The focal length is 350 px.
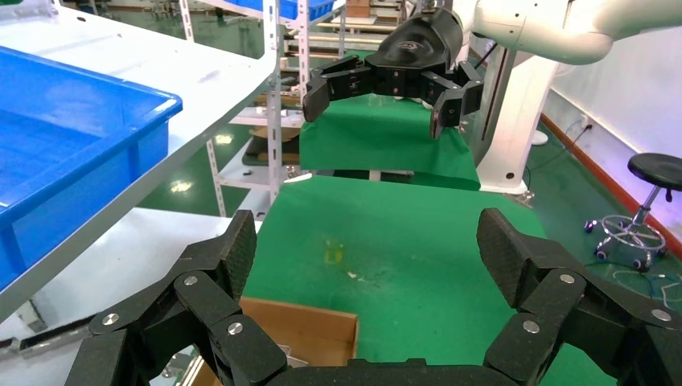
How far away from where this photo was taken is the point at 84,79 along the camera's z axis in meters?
0.354

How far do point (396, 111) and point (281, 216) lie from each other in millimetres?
768

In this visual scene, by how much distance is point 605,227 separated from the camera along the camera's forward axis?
213.5 cm

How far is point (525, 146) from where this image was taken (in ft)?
6.010

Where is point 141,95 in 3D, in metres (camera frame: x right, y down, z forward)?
(-0.204, -0.104, 0.353)

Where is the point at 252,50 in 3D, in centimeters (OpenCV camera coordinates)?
(-99.5, -164.4, 389.3)

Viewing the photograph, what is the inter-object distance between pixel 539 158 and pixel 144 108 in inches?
123.95

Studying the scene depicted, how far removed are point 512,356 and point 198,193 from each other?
2.389m

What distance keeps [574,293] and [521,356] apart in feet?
0.111

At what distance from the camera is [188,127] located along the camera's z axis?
1.429 ft

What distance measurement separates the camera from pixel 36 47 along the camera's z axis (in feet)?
1.846

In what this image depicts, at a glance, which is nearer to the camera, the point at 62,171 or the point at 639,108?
the point at 62,171

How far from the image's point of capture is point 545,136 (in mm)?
3136

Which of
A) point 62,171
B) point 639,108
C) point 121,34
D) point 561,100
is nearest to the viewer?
point 62,171

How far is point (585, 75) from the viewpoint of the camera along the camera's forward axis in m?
2.893

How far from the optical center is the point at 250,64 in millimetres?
685

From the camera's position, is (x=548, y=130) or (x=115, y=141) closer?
(x=115, y=141)

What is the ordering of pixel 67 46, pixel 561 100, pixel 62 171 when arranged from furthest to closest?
pixel 561 100
pixel 67 46
pixel 62 171

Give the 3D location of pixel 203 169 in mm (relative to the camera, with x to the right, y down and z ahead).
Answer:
(-987, -201, 2495)

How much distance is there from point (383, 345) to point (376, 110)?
982 mm

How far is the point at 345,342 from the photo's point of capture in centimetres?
50.9

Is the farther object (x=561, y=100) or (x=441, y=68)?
(x=561, y=100)

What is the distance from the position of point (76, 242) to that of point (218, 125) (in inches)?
9.82
